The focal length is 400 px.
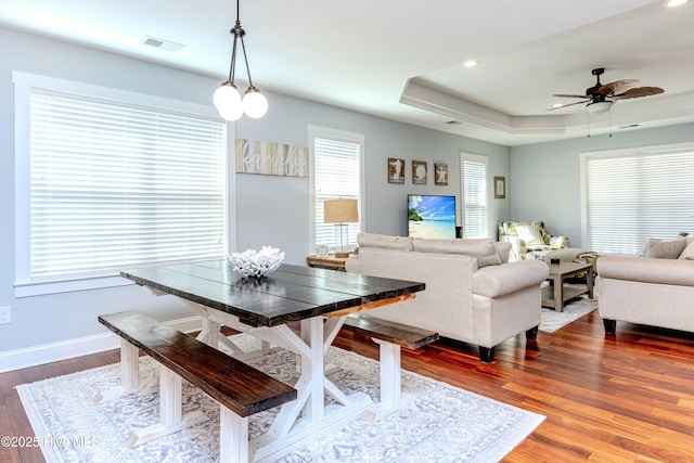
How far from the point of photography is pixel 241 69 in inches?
146

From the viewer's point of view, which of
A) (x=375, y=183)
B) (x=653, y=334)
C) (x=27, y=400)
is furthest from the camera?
(x=375, y=183)

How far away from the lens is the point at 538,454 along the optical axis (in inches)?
69.4

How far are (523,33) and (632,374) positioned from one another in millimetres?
2502

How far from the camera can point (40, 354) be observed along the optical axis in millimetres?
2988

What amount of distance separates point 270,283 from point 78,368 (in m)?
1.84

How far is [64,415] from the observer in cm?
217

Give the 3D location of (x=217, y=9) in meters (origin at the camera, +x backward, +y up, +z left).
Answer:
(-2.60, 1.43, 0.83)

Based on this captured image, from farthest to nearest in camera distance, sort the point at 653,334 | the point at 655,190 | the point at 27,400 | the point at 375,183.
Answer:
the point at 655,190, the point at 375,183, the point at 653,334, the point at 27,400

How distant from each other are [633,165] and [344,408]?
6923 mm

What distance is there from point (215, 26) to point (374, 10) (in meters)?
1.12

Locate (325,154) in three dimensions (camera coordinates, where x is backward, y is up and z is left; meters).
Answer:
(-4.87, 0.93, 0.26)

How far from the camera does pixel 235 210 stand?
4.02 meters

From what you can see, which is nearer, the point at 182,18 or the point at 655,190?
the point at 182,18

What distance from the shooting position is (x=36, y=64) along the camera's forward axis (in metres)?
2.97

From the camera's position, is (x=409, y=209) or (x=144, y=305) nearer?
(x=144, y=305)

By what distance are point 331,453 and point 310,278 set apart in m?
0.90

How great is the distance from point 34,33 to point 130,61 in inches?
25.3

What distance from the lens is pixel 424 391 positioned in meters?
2.40

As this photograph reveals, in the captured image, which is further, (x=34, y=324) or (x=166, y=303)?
(x=166, y=303)

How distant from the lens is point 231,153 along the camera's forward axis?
13.0ft

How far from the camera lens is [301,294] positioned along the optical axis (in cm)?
185

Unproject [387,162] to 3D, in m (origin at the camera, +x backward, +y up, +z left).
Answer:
(-5.62, 0.97, -0.57)
